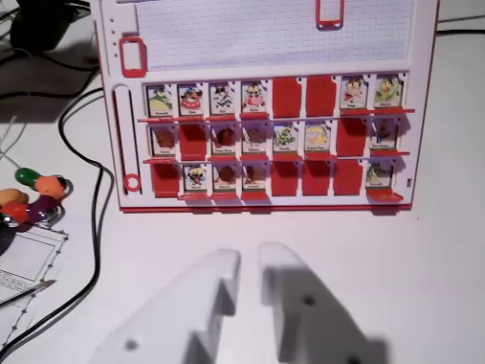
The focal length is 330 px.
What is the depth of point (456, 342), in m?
0.283
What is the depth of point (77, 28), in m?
0.552
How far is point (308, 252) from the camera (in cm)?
33.4
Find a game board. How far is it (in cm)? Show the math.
Location: (276, 105)
Edges: (107, 105), (425, 105)
Apparent size = 425 - 107 = 318 px
Physical size ~ 30.3 cm
Distance from the camera = focal length * physical size / apparent size = 330 * 30.3 / 318 = 31.4 cm
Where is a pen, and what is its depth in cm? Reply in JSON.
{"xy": [5, 302], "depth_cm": 33.4}
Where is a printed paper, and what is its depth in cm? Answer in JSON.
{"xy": [18, 268], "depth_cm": 35.3}
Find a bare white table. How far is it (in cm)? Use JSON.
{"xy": [478, 287], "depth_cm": 30.2}
